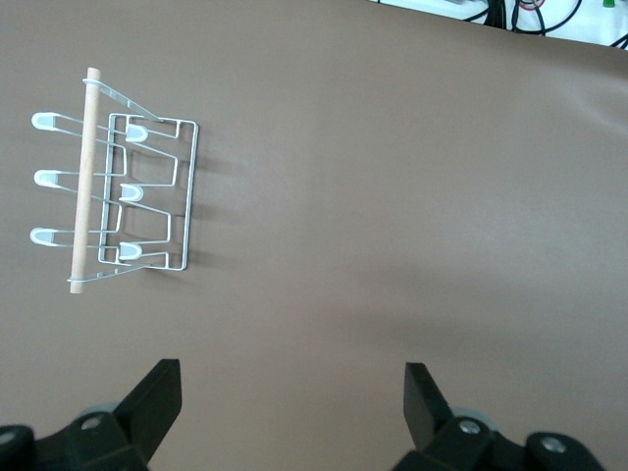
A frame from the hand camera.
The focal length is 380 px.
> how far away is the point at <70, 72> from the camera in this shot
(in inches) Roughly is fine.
~23 inches.
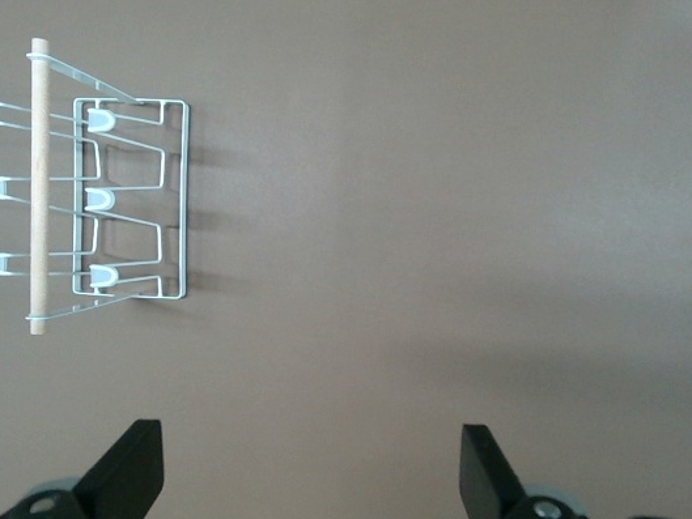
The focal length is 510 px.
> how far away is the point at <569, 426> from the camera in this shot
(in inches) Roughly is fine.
~23 inches.
